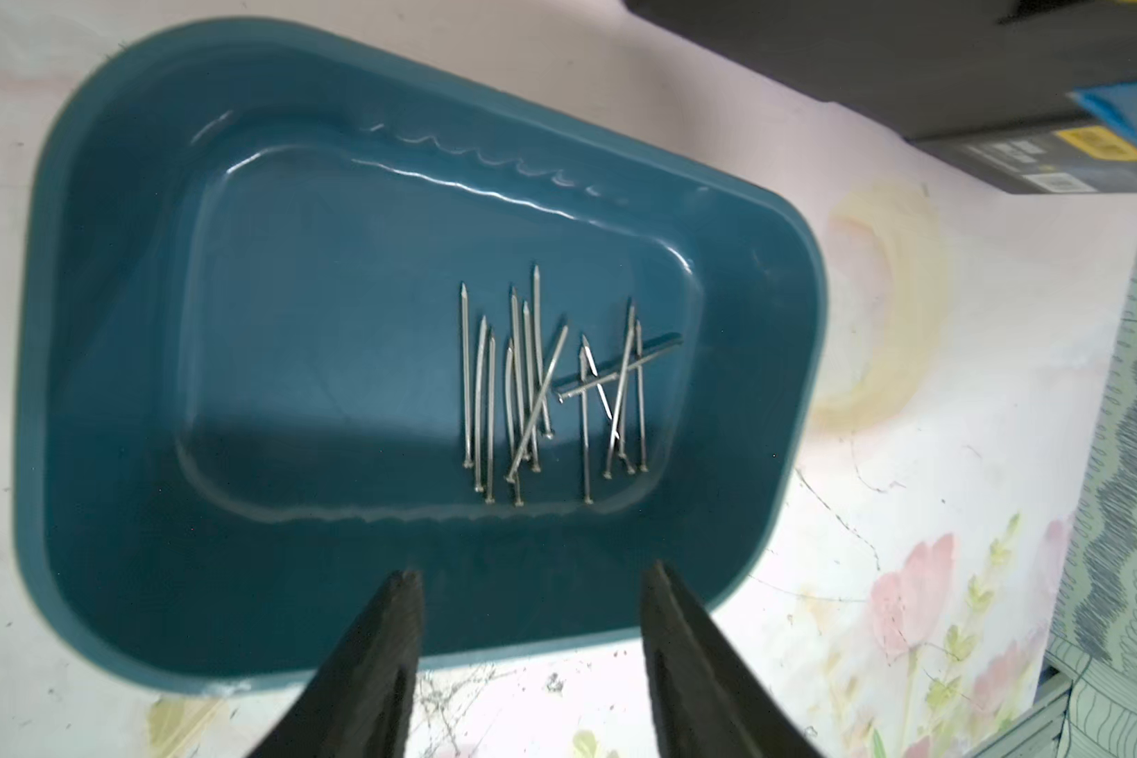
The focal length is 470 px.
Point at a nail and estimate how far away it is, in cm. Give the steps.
Location: (620, 391)
Opposite edges: (607, 478), (633, 302)
Apparent span = √((633 − 607)² + (478 − 302)²) = 178 px
Actual span ≈ 8.3 cm
Depth = focal length × actual span ÷ apparent span = 470 × 8.3 ÷ 178 = 21.9 cm
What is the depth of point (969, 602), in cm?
41.3
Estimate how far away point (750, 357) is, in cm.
20.8
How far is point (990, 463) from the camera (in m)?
0.382
